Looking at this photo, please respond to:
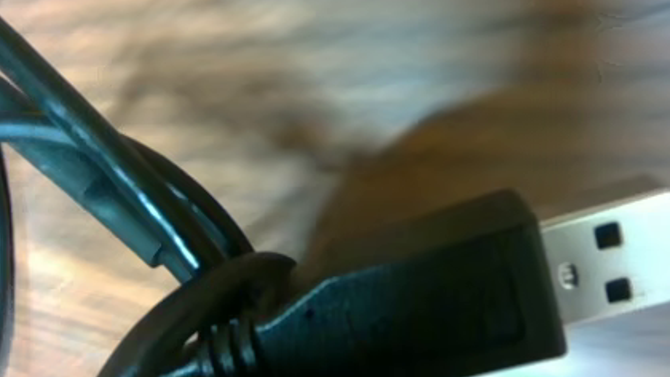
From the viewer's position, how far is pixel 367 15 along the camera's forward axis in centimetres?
8.7

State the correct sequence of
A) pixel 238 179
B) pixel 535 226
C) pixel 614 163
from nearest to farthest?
pixel 535 226
pixel 614 163
pixel 238 179

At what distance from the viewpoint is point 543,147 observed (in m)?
0.09

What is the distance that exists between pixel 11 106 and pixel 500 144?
7.6 cm

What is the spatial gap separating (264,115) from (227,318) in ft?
0.14

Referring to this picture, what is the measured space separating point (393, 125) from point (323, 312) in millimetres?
40

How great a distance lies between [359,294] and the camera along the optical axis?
64 mm

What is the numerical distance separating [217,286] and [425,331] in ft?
0.09

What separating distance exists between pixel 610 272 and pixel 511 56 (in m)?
0.04

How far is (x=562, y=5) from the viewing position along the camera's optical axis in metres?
0.08

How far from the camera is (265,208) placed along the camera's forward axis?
105mm

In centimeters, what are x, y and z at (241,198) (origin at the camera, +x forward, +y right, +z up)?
(10.6, -1.9, -0.2)

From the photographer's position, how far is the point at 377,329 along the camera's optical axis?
65 mm

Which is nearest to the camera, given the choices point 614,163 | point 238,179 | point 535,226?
point 535,226

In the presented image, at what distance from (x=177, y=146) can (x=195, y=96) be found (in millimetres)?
12

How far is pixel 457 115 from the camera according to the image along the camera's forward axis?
0.290 feet

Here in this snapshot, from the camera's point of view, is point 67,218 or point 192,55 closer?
point 192,55

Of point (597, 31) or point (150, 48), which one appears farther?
point (150, 48)

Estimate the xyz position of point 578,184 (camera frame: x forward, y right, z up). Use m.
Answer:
(0.086, 0.040, 0.001)

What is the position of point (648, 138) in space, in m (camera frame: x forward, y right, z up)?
(0.081, 0.048, 0.008)

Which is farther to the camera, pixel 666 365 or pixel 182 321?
pixel 666 365

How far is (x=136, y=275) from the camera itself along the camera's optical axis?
12.2 centimetres

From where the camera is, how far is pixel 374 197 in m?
0.10
